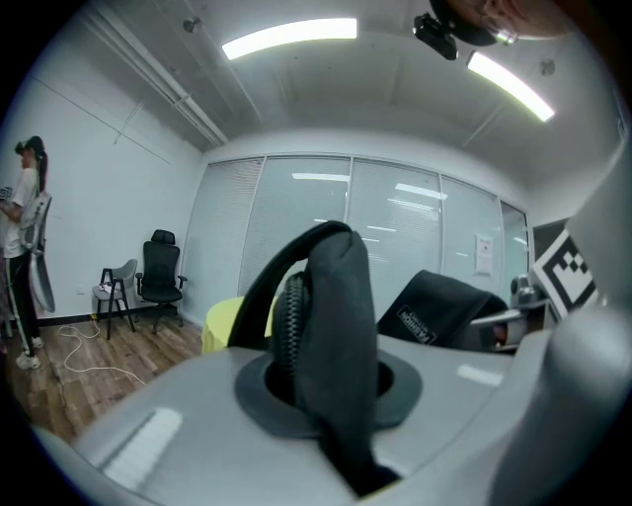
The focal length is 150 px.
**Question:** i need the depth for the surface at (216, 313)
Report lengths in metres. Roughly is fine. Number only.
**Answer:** 0.71

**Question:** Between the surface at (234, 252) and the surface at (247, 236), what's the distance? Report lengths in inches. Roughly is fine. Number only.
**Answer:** 10

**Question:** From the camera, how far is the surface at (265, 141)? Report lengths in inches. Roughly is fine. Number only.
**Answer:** 69

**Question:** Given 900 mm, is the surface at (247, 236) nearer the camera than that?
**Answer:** no

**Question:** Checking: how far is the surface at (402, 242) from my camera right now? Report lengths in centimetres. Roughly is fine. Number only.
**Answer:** 141

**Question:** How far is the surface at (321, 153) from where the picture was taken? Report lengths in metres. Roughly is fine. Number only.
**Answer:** 1.61

